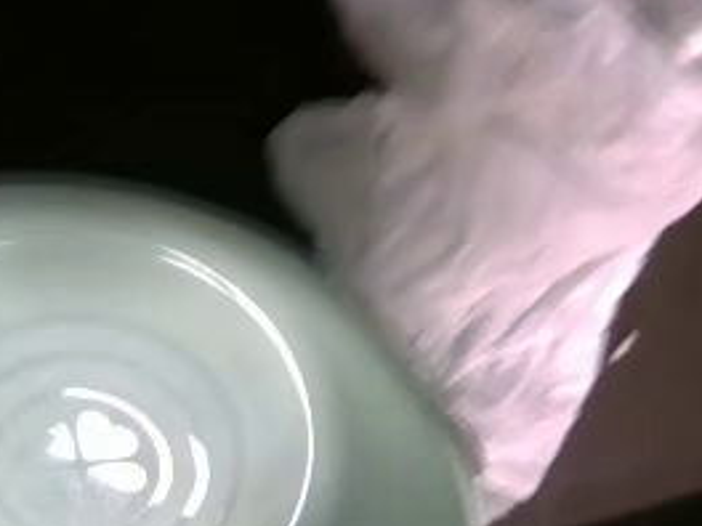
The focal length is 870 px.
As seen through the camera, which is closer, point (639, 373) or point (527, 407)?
point (527, 407)

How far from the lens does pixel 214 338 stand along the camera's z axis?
13.9cm

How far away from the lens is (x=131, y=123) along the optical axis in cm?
14.2

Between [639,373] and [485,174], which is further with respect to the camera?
[639,373]

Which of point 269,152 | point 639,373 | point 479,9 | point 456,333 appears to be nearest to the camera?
point 479,9

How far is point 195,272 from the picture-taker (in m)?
0.136

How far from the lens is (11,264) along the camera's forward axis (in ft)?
0.423

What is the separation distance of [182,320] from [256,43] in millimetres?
47

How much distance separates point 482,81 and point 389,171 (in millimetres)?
20

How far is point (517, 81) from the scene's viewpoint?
120 mm

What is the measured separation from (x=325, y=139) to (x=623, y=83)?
0.043 meters

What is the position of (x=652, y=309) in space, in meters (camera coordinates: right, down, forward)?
(0.061, 0.010, 0.176)

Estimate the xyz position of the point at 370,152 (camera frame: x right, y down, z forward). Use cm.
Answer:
(0.3, -1.6, 12.7)

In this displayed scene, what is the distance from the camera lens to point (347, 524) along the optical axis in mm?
148

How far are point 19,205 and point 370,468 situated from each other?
70 millimetres

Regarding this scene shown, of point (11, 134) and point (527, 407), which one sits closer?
point (11, 134)

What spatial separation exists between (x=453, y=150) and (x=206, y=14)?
0.047 meters

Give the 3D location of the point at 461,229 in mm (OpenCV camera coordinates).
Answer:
(17, -5, 132)

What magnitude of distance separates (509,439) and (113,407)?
0.072 metres

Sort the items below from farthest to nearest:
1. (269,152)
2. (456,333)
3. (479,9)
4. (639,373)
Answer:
(639,373), (456,333), (269,152), (479,9)

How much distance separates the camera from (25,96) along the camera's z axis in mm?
137

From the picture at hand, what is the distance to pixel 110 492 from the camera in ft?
0.472

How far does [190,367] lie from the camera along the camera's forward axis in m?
0.140
